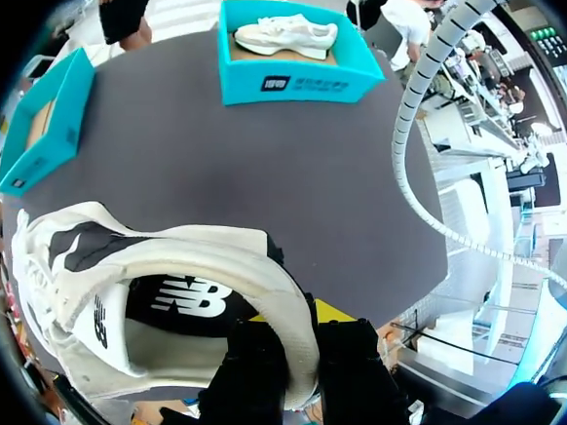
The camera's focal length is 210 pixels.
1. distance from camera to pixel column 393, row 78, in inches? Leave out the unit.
23.6
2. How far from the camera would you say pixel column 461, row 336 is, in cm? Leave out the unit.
99.0
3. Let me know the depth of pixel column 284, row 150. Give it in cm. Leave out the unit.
44.1
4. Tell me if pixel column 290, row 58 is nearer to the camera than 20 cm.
no
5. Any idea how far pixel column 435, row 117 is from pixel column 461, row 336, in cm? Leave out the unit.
224.6
